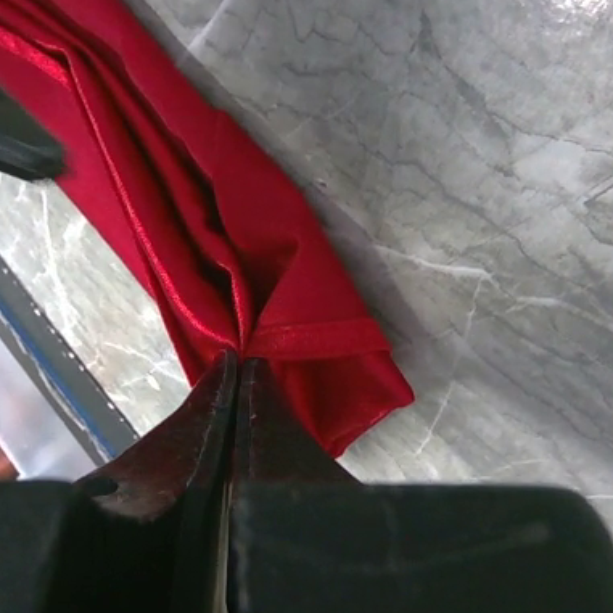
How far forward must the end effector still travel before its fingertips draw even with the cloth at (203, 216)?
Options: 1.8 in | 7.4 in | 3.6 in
1.8 in
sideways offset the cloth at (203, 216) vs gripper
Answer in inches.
left: 0.4 in
